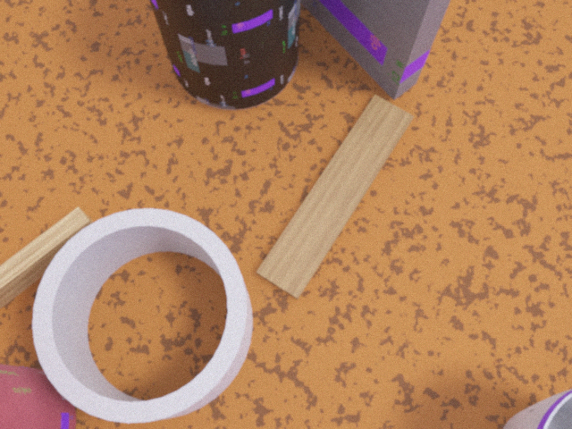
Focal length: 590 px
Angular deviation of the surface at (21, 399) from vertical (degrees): 0
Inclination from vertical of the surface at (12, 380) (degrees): 0
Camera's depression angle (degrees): 73
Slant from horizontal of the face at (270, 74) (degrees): 90
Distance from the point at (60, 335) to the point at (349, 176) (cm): 16.4
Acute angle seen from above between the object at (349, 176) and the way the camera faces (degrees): 33
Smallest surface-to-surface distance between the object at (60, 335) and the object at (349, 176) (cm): 0.8
